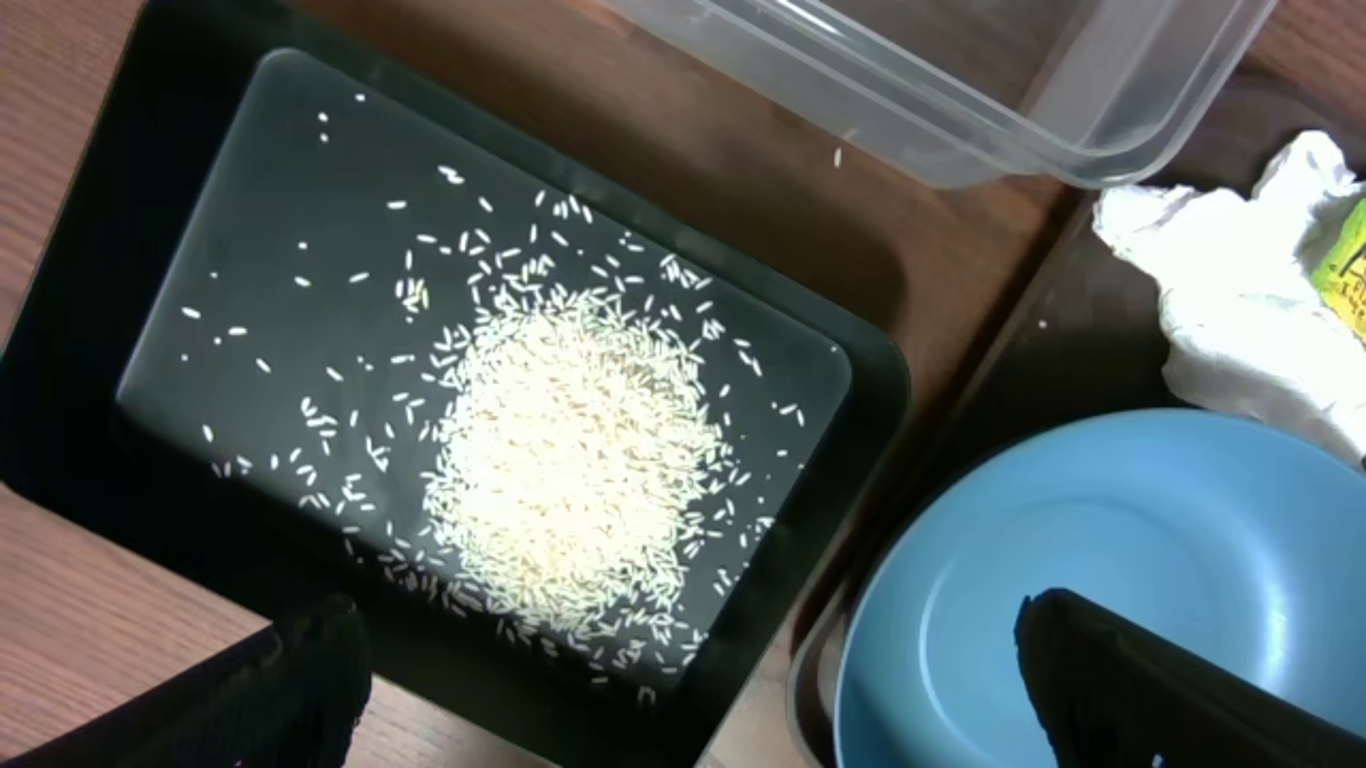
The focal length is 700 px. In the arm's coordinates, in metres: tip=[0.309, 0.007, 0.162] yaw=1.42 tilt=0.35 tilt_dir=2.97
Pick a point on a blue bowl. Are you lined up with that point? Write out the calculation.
Blue bowl: pixel (1179, 513)
Going straight down, the gripper lands at: (683, 425)
Offset right in the picture: about 0.187 m
Offset up in the picture: about -0.029 m
Picture right, in the arm's axes = (cos(yaw), sin(yaw)) = (cos(1.42), sin(1.42)) = (0.150, 0.989)
Picture up, in the arm's axes = (-sin(yaw), cos(yaw)) = (-0.989, 0.150)
Move = offset right * picture right + offset up * picture up = 0.187 * (0.150, 0.989) + (-0.029) * (-0.989, 0.150) = (0.057, 0.181) m
New position = tip + move = (0.309, 0.007) + (0.057, 0.181) = (0.366, 0.188) m
Length of the move = sqrt(0.057^2 + 0.181^2) = 0.190 m
Lined up (within 0.02 m)? 0.190 >= 0.02, so no
